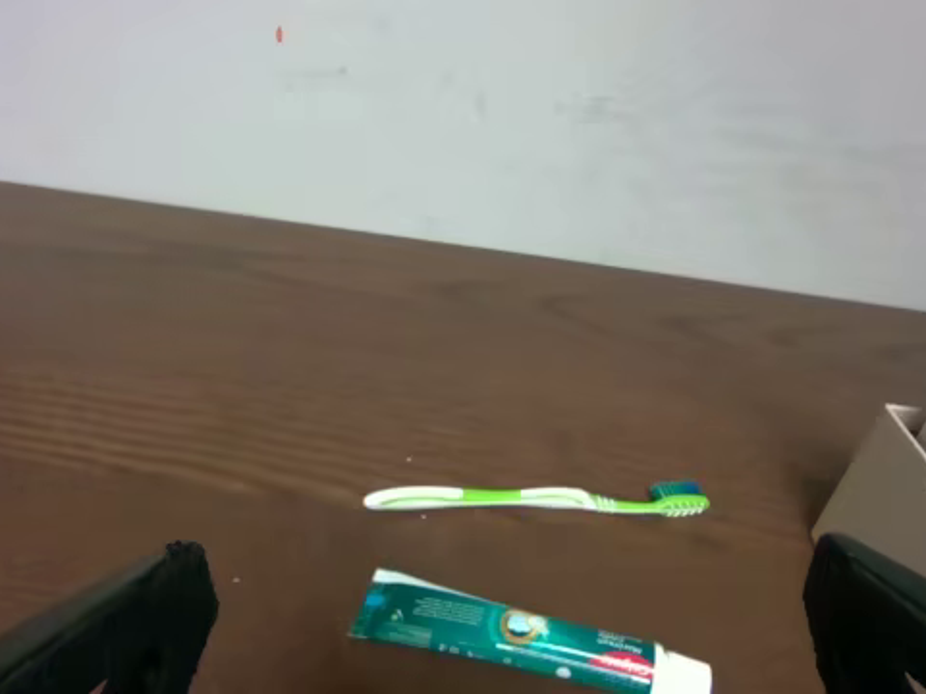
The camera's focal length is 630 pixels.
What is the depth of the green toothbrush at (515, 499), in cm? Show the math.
Actual size ≈ 18.8 cm
Edges: (365, 499), (707, 499)
Apparent size = 707 - 365 = 342 px
Depth = focal length × actual size / apparent size = 630 × 18.8 / 342 = 34.6 cm
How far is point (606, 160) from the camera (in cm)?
56.2
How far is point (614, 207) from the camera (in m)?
0.585
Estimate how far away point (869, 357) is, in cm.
53.4
